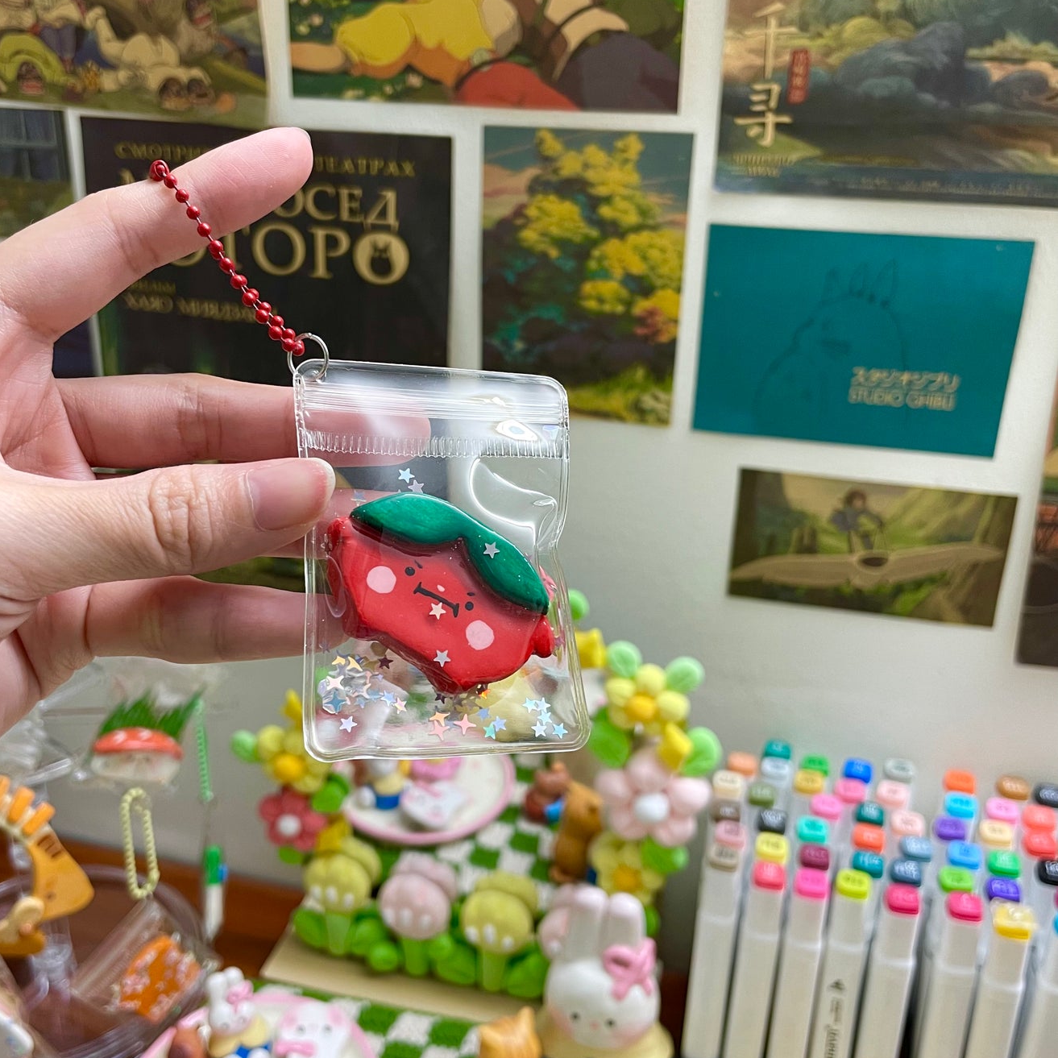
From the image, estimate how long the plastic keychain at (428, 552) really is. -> 12.9 cm
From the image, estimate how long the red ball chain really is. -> 4.7 cm
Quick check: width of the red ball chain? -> 0.3 cm
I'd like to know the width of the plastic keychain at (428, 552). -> 5.1 cm
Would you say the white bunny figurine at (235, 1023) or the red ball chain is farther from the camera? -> The white bunny figurine
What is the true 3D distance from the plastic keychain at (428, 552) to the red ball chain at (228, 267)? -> 6.6 cm
